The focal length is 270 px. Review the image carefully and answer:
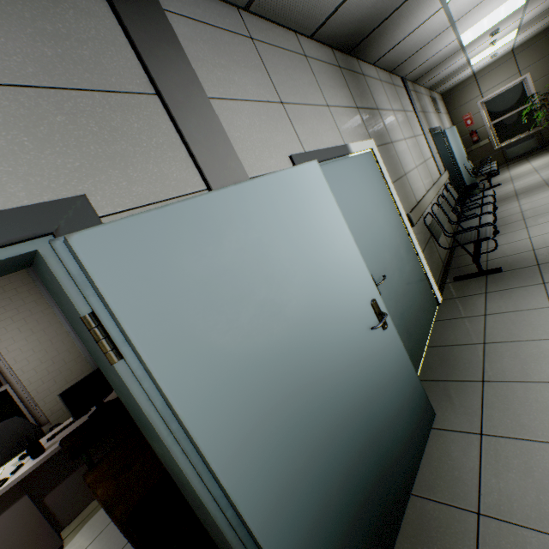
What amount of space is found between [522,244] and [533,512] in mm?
3745

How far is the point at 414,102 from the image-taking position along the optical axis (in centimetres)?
573

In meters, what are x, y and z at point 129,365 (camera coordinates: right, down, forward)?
(-0.48, 0.30, 0.91)

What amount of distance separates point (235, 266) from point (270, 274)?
0.63 ft

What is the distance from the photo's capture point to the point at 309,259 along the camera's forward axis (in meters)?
1.50

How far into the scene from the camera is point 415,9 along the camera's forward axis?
321cm

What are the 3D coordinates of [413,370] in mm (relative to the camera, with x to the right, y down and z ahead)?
(992, 685, 1965)

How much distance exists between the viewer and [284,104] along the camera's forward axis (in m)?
2.10

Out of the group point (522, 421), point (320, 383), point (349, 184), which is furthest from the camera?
point (349, 184)

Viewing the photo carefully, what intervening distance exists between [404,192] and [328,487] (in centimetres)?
355

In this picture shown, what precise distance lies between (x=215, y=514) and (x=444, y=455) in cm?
155

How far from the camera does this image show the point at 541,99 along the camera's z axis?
26.6 feet

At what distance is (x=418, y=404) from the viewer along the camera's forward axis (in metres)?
1.91

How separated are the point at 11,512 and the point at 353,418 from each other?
3.31 metres

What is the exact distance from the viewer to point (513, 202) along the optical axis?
570cm

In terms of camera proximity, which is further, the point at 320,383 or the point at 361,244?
the point at 361,244

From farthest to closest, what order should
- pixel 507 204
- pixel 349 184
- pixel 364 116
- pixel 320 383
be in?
pixel 507 204, pixel 364 116, pixel 349 184, pixel 320 383

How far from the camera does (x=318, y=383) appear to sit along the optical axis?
1.35 metres

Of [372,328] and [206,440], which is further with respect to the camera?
[372,328]

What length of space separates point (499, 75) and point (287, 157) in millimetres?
11456

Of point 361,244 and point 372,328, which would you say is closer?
point 372,328

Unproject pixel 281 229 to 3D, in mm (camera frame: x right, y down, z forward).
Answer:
(38, -232, 1414)

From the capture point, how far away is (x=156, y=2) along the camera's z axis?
140 cm
